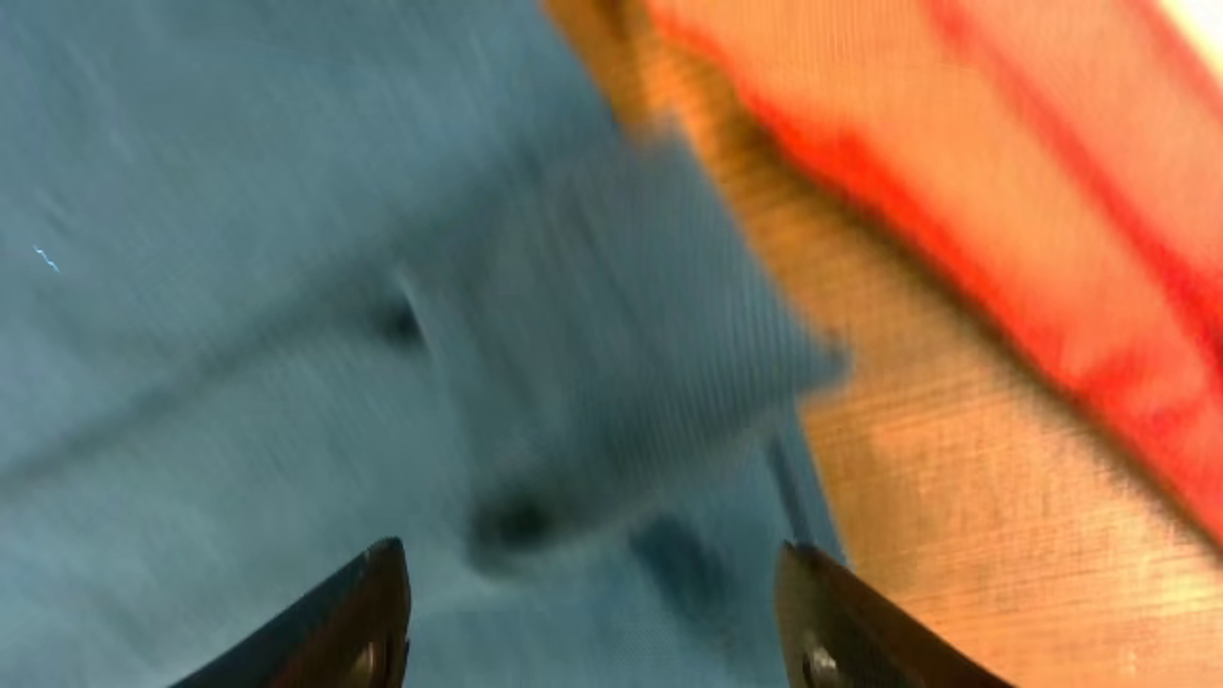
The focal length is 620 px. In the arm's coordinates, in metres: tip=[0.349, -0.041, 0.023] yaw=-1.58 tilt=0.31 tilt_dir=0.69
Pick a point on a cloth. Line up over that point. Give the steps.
Cloth: pixel (312, 174)
Going straight down, the gripper lands at: (636, 487)
Error right in the picture ≈ -0.071 m
Error up in the picture ≈ 0.062 m
Picture right, in the arm's axes = (cos(yaw), sin(yaw)) = (cos(-1.58), sin(-1.58)) = (-0.009, -1.000)
Picture up, in the arm's axes = (-sin(yaw), cos(yaw)) = (1.000, -0.009)
Move = error right · picture right + error up · picture up = -0.071 · (-0.009, -1.000) + 0.062 · (1.000, -0.009) = (0.063, 0.070) m
New position = tip + move = (0.349, -0.041) + (0.063, 0.070) = (0.412, 0.029) m
Length of the move = √(0.063² + 0.070²) = 0.094 m
Lined up already (within 0.02 m)? 0.094 ≥ 0.02, so no
